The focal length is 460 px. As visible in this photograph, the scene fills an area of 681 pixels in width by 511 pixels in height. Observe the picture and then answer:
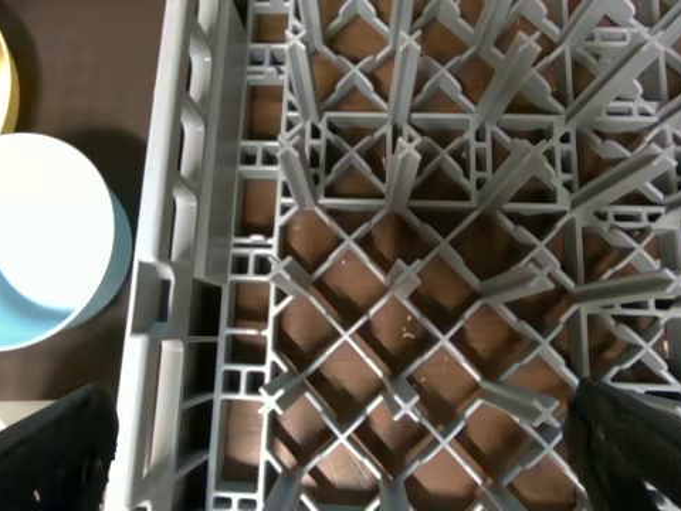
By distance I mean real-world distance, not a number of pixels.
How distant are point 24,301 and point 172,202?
0.462 feet

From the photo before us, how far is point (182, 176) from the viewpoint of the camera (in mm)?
211

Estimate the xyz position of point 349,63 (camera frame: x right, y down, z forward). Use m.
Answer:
(0.005, -0.118, 0.283)

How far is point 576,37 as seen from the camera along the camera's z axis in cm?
28.1

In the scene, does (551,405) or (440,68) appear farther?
(440,68)

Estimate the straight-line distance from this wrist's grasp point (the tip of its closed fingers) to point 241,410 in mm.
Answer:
188

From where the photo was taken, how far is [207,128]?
237 millimetres

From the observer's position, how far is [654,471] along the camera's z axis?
2.63 inches

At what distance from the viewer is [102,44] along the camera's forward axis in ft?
1.027

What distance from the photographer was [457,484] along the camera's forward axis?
258 millimetres

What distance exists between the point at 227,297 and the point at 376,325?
8.9 cm

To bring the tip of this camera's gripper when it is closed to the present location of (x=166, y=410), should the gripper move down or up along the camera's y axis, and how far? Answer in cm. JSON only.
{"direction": "down", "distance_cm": 3.6}

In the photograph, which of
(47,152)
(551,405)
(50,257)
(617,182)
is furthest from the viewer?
(50,257)

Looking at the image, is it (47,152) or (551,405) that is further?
(47,152)

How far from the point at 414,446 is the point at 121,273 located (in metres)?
0.195

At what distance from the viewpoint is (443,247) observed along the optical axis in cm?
26.3

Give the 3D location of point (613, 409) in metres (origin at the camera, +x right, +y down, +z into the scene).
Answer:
(0.047, 0.026, 0.079)

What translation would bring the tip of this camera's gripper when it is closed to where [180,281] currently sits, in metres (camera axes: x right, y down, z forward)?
(-0.072, -0.022, 0.117)

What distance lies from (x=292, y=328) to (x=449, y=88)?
0.173 metres

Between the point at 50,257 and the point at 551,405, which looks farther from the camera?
the point at 50,257

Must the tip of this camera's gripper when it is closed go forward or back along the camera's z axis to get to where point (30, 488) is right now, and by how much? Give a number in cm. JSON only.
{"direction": "back", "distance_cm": 2.3}

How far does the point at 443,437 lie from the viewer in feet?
0.824

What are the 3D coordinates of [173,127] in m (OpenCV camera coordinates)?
(-0.072, -0.056, 0.198)

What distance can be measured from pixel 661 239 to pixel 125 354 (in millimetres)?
291

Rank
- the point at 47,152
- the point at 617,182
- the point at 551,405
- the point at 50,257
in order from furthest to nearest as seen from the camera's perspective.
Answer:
1. the point at 50,257
2. the point at 47,152
3. the point at 617,182
4. the point at 551,405

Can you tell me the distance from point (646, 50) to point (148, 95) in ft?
0.929

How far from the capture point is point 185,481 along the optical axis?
9.59 inches
